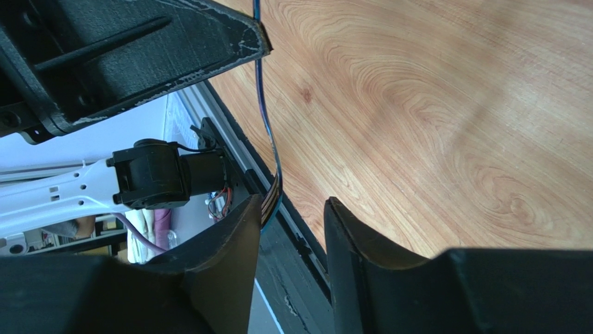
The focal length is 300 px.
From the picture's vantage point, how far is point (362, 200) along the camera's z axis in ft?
0.86

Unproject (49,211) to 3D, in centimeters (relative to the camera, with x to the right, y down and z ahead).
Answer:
(-27.9, 5.2, 33.9)

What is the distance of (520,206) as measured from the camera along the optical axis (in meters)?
0.17

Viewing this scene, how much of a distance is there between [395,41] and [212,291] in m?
0.21

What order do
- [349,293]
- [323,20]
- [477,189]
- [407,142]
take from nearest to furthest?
[349,293]
[477,189]
[407,142]
[323,20]

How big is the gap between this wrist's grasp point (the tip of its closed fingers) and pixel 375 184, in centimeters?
12.1

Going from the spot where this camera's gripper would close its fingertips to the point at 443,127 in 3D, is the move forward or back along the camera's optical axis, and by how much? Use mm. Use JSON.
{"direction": "forward", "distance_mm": 48}

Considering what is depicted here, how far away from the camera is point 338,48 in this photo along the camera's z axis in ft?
0.86

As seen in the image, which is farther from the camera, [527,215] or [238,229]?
[527,215]

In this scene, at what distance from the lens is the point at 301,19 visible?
0.29 meters

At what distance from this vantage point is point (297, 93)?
0.32 meters

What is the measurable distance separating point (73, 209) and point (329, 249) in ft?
1.17

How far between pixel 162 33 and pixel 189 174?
0.33 metres

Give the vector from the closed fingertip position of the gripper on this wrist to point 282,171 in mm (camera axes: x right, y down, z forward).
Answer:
(-12, -10, 206)

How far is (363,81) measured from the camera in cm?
24.5

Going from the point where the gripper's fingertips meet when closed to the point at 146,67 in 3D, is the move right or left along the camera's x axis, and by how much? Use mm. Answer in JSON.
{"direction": "left", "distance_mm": 56}

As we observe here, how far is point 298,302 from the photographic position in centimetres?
35.7

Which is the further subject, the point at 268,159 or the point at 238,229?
the point at 268,159

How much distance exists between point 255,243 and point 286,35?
257 mm

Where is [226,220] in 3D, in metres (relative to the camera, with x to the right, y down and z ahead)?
(-0.024, 0.019, 0.107)

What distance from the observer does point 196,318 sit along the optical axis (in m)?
0.06

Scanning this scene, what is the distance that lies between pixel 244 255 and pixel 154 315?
5.5 cm

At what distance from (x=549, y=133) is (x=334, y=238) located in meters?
0.14

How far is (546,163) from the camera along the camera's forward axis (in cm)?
15.7

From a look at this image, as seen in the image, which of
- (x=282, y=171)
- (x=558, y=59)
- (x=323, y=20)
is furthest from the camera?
(x=282, y=171)

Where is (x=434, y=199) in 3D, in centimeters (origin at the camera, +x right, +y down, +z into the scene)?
(10.0, 2.3, 20.9)
